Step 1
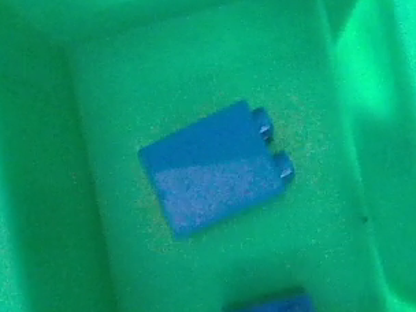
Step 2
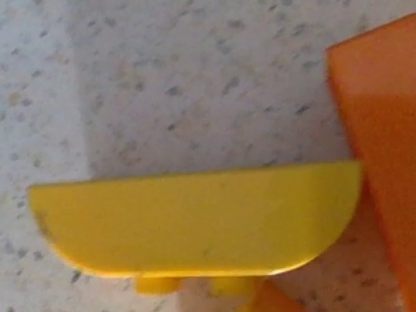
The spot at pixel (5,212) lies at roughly 14.1 centimetres from the camera.
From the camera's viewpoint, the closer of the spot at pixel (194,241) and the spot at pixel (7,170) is the spot at pixel (194,241).
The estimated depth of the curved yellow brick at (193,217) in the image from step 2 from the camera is 9.7 centimetres.
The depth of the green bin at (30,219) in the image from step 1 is 14.3 centimetres.
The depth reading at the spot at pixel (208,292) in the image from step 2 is 12.9 centimetres.
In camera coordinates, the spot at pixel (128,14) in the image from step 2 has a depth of 13.4 centimetres.
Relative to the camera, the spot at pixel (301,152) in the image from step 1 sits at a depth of 20.1 centimetres.
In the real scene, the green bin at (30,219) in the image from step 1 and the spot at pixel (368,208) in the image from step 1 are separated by 11.7 centimetres, point to point.
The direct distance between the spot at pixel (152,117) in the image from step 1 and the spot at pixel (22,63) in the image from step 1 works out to 5.8 centimetres.
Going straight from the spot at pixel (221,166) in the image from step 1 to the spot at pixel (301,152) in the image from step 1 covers 4.2 centimetres.
